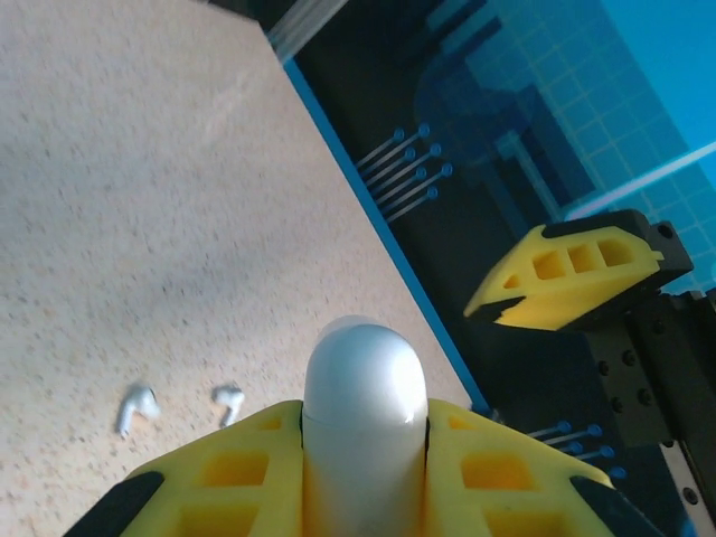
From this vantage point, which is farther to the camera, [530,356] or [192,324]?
[530,356]

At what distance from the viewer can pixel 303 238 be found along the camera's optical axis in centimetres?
53.6

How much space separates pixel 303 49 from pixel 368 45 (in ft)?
0.419

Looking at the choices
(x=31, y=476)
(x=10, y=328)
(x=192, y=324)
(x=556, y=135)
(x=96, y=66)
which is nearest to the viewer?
(x=31, y=476)

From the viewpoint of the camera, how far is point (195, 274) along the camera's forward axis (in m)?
0.386

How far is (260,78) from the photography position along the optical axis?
2.072ft

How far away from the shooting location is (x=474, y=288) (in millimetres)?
705

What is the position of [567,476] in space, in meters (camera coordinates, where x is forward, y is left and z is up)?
(0.061, -0.030, -0.029)

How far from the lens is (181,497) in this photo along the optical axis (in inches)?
2.24

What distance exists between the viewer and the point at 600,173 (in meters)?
0.589

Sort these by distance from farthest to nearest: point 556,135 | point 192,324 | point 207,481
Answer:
1. point 556,135
2. point 192,324
3. point 207,481

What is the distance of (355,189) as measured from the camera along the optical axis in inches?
28.75

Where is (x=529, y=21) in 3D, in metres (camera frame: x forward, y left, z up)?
(0.589, -0.235, 0.336)

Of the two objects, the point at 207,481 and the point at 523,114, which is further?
the point at 523,114

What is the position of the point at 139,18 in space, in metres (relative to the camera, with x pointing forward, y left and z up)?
(0.487, 0.247, 0.282)

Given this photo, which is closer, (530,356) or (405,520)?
(405,520)

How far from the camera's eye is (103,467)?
0.267 meters

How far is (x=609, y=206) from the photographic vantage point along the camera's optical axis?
59.2cm

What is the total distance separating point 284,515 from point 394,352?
29 mm

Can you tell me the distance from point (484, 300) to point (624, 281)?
0.162 feet

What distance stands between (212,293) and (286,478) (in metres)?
0.351

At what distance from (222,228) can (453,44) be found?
452mm

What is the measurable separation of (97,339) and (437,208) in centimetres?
53.2
